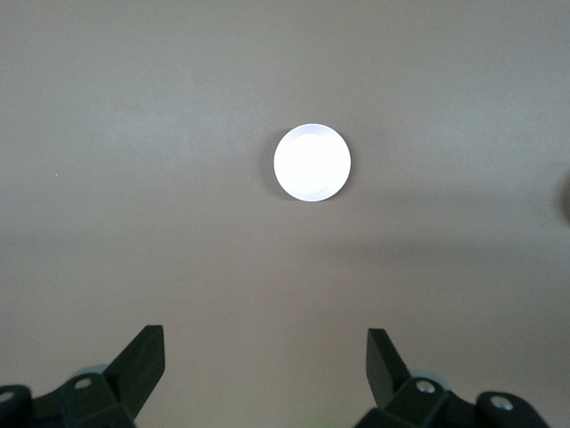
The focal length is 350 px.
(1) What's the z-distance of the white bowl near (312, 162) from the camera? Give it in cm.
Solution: around 57.0 cm
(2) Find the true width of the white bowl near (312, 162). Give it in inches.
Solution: around 4.9 in
